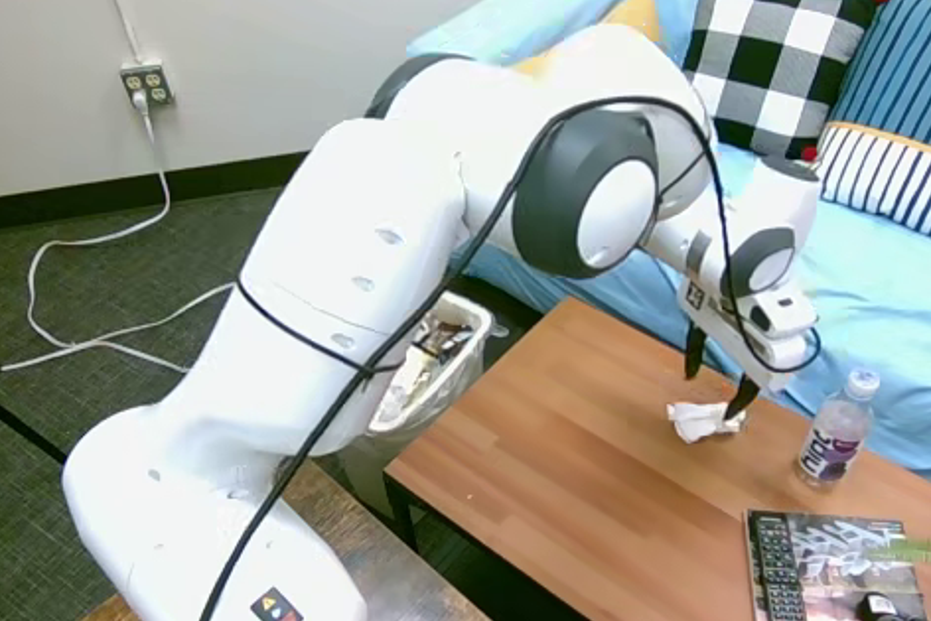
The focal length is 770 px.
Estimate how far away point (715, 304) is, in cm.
97.9
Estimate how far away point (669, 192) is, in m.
0.592
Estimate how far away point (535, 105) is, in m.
0.468
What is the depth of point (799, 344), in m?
0.889
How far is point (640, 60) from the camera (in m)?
0.518
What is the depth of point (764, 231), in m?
0.784
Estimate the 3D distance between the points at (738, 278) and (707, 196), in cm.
10.1
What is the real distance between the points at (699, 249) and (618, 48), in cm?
32.5
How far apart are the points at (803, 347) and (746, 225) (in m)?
0.195
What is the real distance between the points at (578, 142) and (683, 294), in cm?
62.8
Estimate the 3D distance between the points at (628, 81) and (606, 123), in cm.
7.7
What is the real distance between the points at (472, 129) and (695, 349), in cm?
65.4
